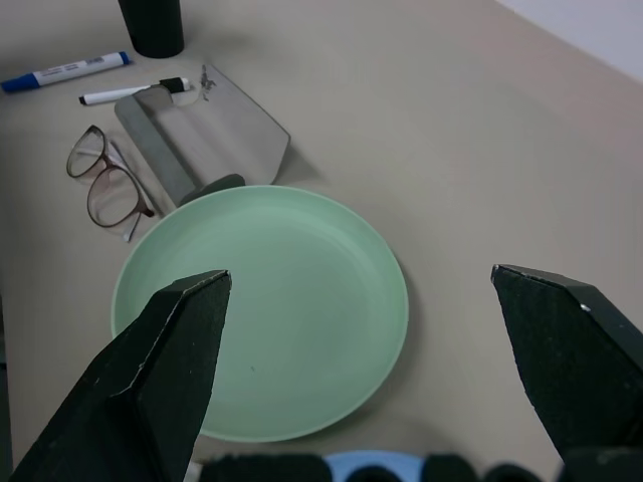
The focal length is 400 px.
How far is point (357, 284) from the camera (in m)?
0.271
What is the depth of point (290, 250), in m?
0.286
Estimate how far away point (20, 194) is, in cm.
31.1
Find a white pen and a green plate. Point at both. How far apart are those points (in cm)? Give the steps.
White pen: pixel (177, 84), depth ≈ 40.2 cm
Green plate: pixel (317, 316), depth ≈ 25.6 cm
Offset in the image plane ≈ 25.3 cm
Depth offset = 40.2 - 25.6 = 14.6 cm
Total distance = sqrt(offset in the image plane^2 + depth offset^2) = sqrt(25.3^2 + 14.6^2) = 29.2 cm
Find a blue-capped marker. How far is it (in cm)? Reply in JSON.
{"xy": [36, 79], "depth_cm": 39.2}
